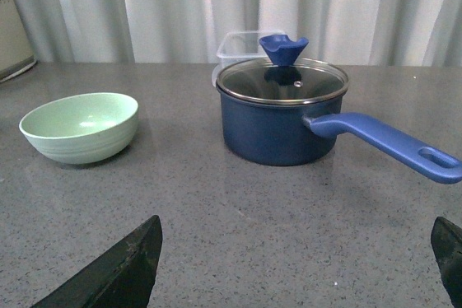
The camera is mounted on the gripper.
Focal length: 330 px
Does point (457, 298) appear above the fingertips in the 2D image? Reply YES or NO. NO
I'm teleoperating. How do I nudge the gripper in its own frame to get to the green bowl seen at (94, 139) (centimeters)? left: 20.1 cm, then down: 10.3 cm, then forward: 25.0 cm
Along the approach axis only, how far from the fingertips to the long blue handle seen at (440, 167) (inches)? 4.8 in
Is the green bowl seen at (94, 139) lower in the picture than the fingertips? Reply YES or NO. NO
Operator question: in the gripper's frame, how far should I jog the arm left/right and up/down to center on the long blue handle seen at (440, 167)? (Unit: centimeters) right: 11.9 cm, then down: 5.8 cm
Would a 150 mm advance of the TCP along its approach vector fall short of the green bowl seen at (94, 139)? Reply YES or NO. YES
